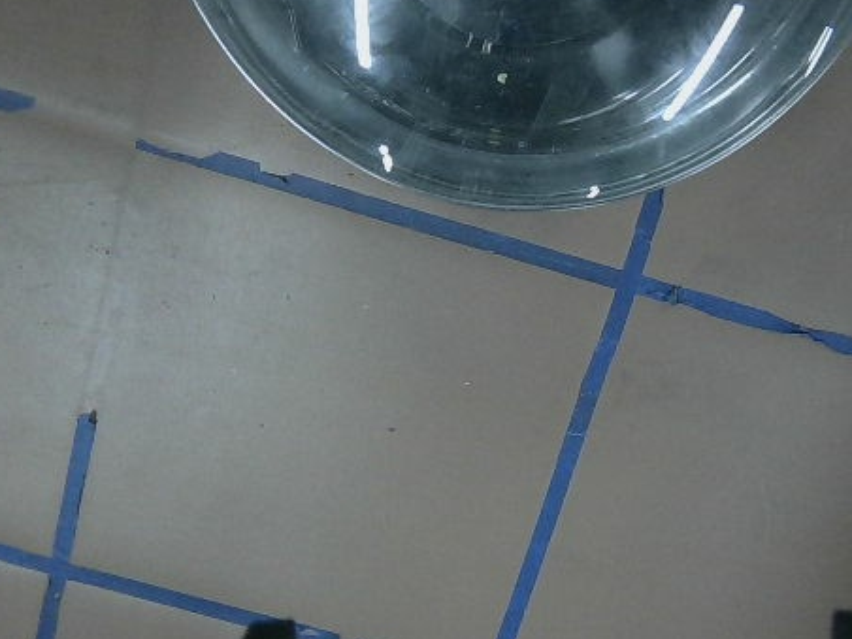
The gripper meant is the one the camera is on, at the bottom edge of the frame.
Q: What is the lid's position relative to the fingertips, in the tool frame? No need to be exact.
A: 4 mm to the left, 155 mm up and 239 mm forward
